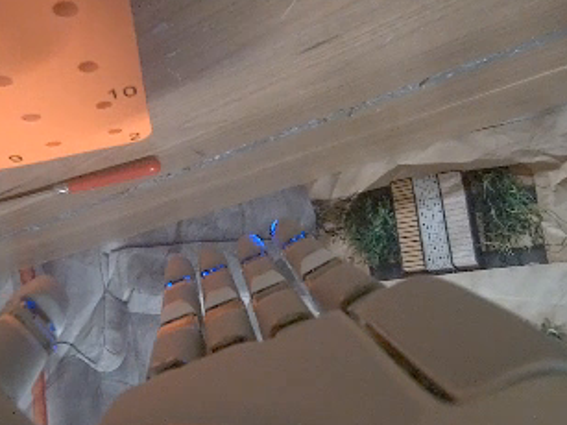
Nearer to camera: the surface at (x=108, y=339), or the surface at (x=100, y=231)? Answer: surface at (x=100, y=231)
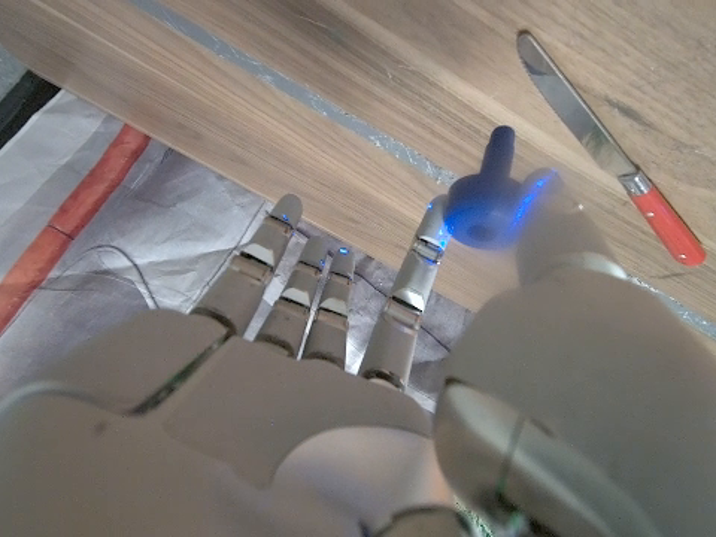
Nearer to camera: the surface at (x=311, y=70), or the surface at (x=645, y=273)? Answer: surface at (x=311, y=70)
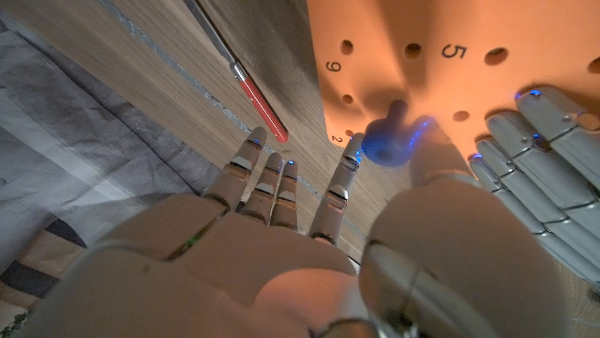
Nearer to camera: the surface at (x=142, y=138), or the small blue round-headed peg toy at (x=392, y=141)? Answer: small blue round-headed peg toy at (x=392, y=141)
